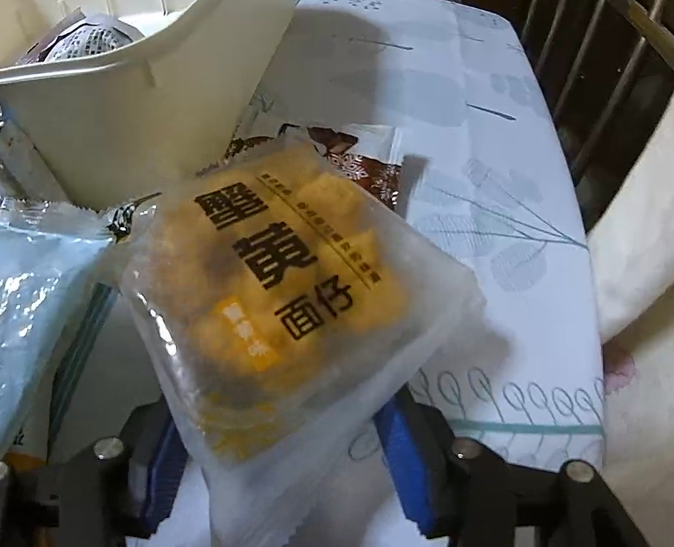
Operator: which of the point at <265, 419> and the point at <597, 43> does the camera see from farther away
Reply in plain English.
Robot: Between the point at <265, 419> and the point at <597, 43>, the greater distance from the camera belongs to the point at <597, 43>.
Operator: Find a white bin. Give the pixel, then the depth in centimeters.
Robot: <126, 74>, 9.6 cm
Operator: Roughly how far is the point at <355, 411> from the point at <439, 183> in the actual scene? Reply in plain English.
Robot: Straight-line distance, the point at <355, 411> to the point at <439, 183>: 13.3 cm.
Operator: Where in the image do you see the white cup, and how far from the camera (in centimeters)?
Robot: I don't see the white cup anywhere in the frame.
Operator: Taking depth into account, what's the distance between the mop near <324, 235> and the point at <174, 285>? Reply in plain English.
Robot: I can't find the mop in this picture.
